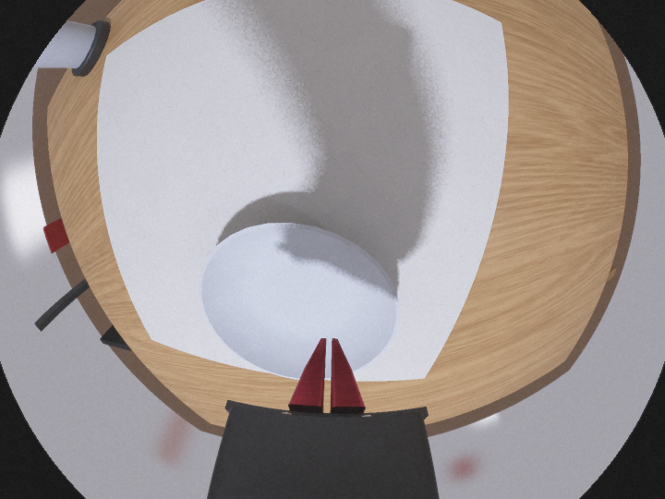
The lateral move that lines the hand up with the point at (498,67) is six inches right.
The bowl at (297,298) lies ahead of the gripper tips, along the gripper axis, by three inches.
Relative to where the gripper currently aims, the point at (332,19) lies zero inches right and nine inches up.
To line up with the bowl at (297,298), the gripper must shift left.
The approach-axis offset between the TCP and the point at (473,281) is three inches.
